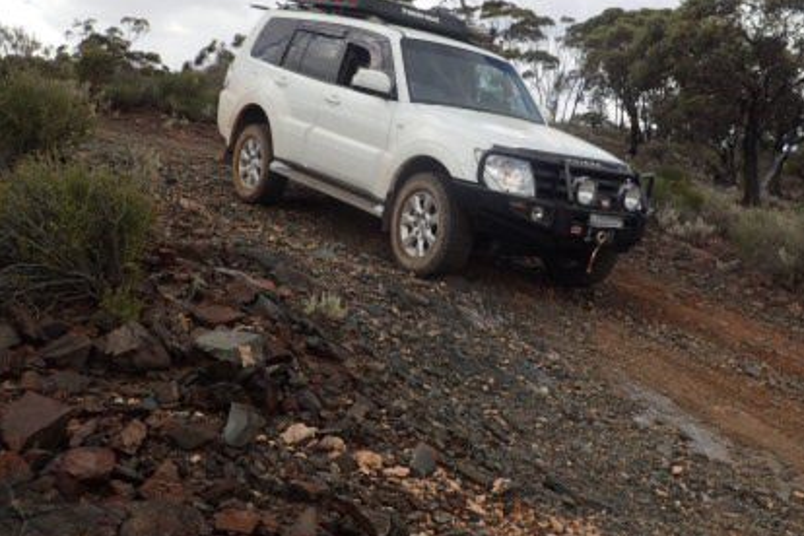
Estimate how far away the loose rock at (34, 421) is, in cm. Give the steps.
Edge pixels: (0, 422), (66, 422)
Actual span ≈ 25.0 cm
Span in the image = 66 - 0 = 66 px
Focal length ≈ 830 px
Depth = focal length · actual span / span in the image = 830 · 25.0 / 66 = 314.4 cm
